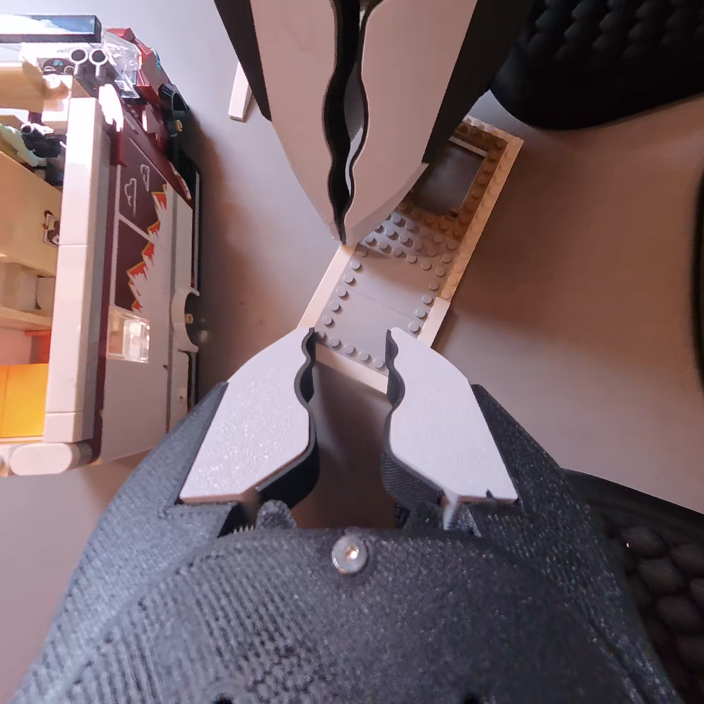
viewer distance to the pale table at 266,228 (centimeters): 16.0
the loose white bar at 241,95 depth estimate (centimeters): 16.5
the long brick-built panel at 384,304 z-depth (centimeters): 15.2
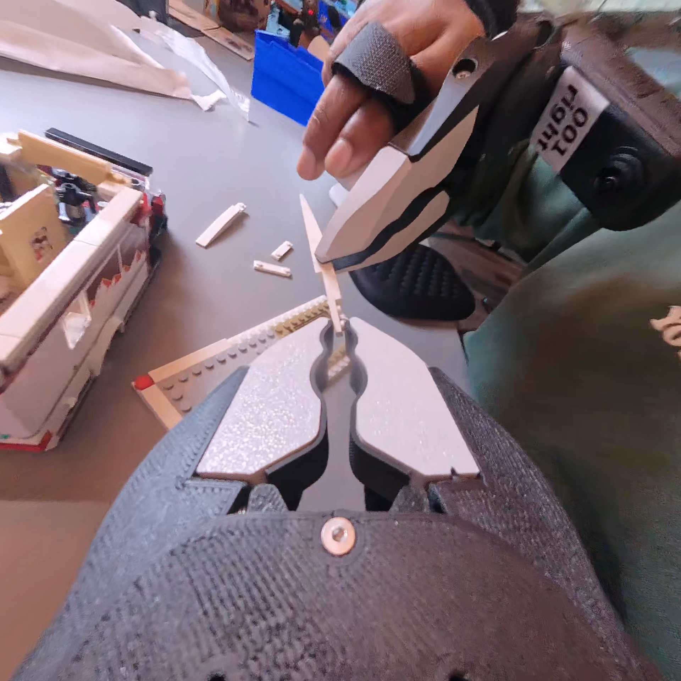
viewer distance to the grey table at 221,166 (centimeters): 32.6
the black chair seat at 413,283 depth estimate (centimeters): 31.6
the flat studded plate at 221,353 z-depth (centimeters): 18.5
